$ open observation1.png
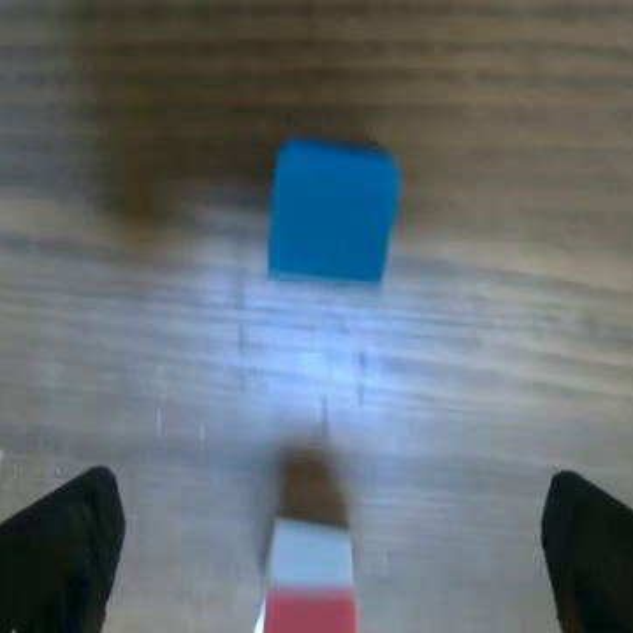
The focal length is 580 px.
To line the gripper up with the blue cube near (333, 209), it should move 0.001 m to the left and 0.035 m up.
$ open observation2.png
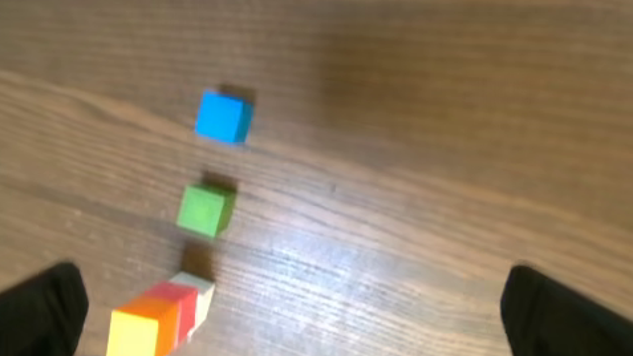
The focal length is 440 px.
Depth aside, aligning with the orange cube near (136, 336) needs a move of 0.082 m to the left and 0.117 m down.
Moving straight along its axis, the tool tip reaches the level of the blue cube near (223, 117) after 0.182 m.
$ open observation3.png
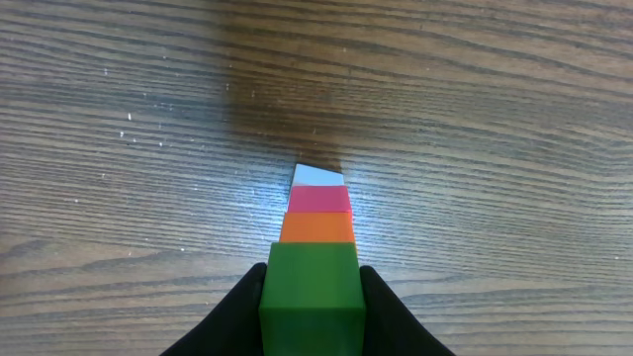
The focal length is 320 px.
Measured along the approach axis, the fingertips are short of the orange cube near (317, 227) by 0.012 m.
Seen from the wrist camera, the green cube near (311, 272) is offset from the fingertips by 0.001 m to the left.
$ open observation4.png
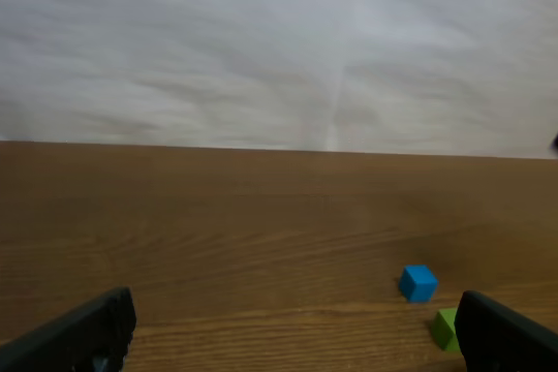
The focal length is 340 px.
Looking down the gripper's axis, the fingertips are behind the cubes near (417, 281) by 0.206 m.
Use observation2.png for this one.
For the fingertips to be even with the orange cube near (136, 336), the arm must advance 0.077 m.
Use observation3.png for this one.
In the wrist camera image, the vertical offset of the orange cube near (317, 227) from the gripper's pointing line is 0.011 m up.
